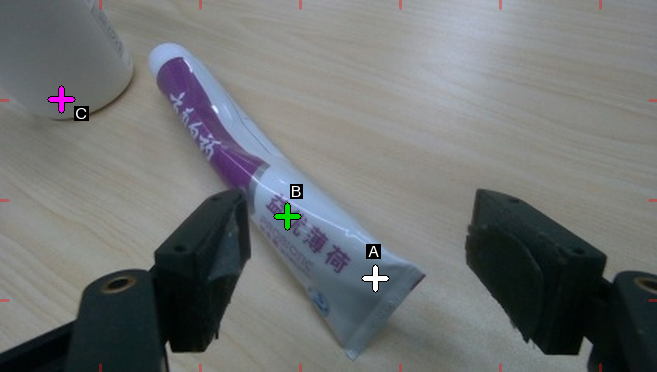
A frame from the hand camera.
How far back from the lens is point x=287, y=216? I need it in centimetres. 12.3
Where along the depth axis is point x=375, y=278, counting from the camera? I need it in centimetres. 10.9
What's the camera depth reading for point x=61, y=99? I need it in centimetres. 19.9
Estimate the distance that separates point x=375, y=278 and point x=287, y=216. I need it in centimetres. 3.8
